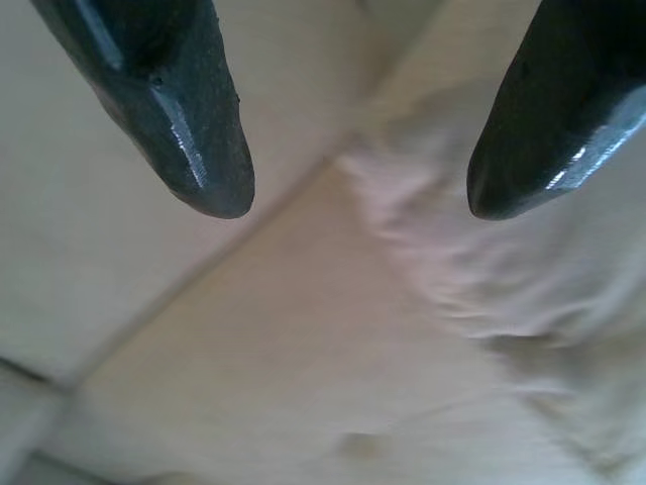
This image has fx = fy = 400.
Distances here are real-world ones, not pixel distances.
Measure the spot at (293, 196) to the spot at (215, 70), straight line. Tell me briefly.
24.3 centimetres or so.
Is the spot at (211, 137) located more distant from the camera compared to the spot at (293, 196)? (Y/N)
N
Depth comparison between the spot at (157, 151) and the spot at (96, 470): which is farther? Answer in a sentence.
The spot at (96, 470), it's more distant.
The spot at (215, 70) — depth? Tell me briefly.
6.7 centimetres, roughly.
